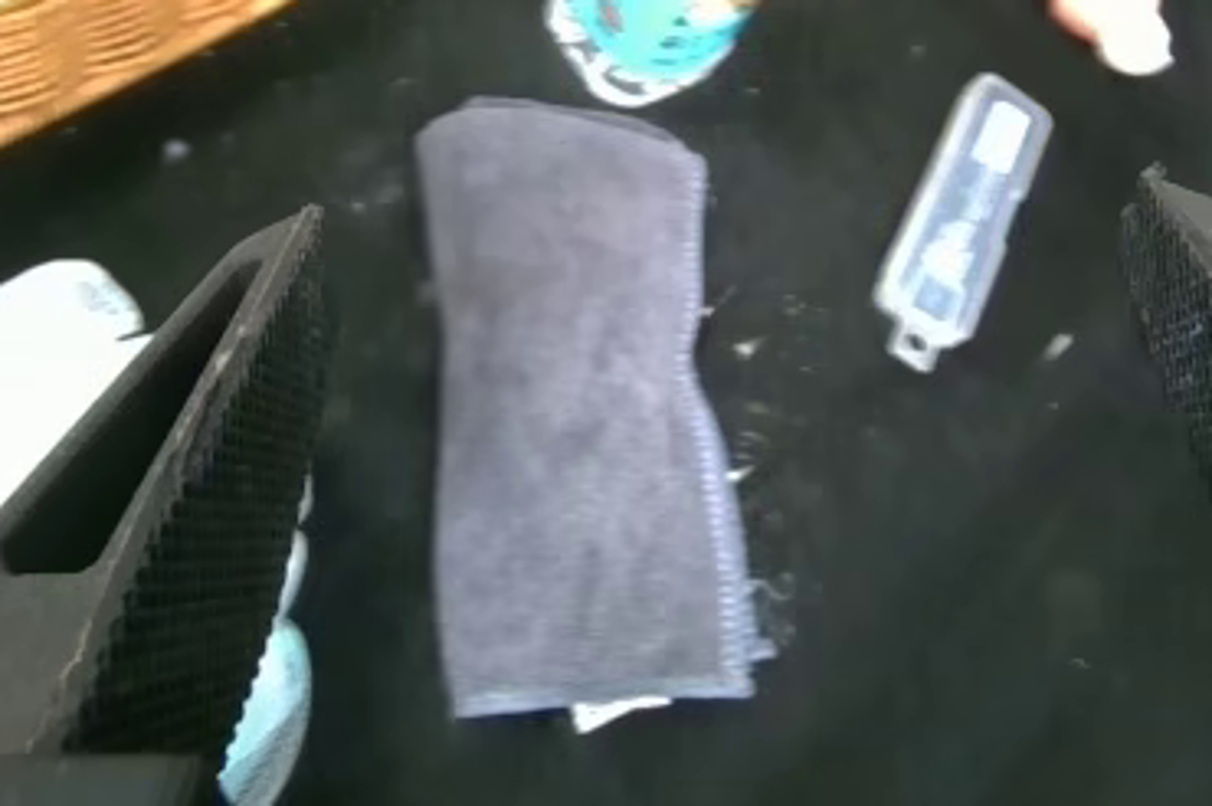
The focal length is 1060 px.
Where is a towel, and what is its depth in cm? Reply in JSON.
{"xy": [568, 434], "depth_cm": 30.1}
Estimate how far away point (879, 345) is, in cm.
38.1
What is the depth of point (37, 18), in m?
0.273
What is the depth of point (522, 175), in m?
0.319
